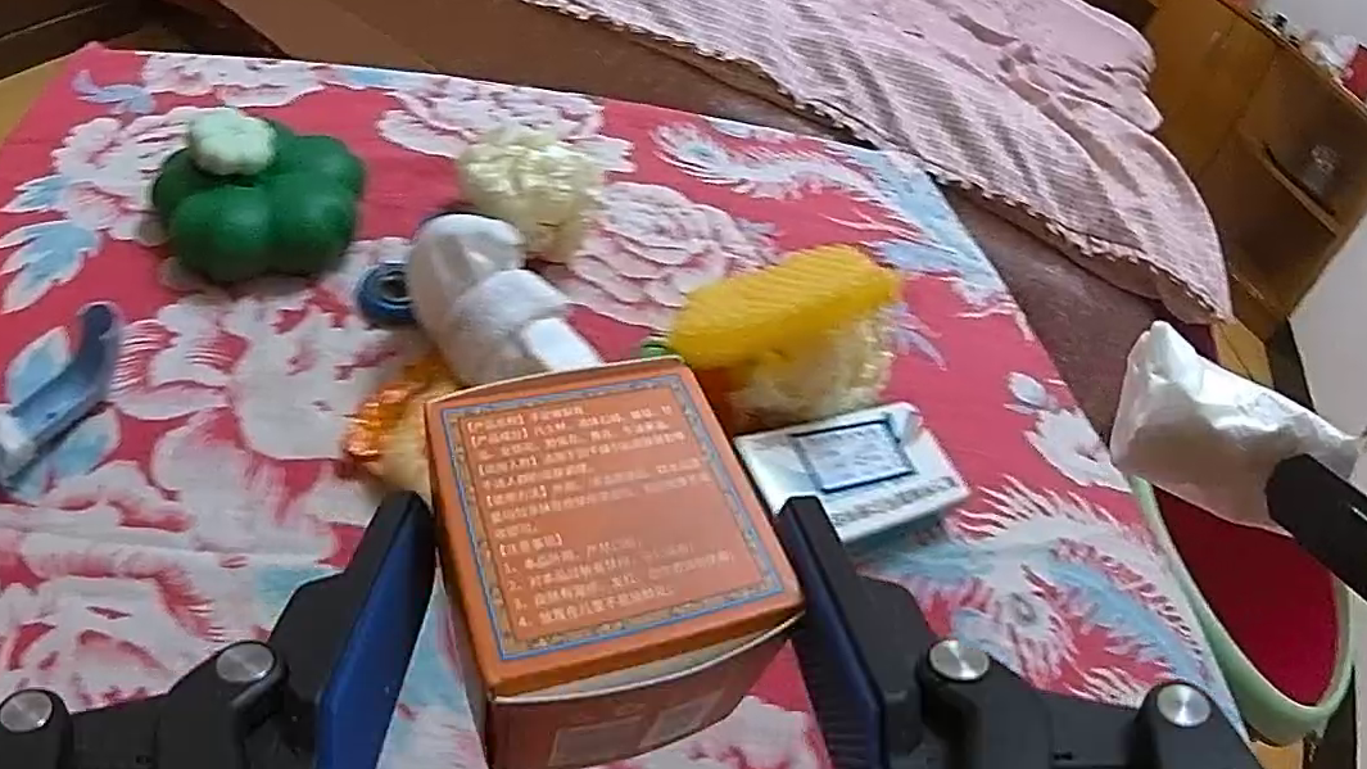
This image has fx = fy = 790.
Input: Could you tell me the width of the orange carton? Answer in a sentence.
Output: I'd put it at 4.5 cm.
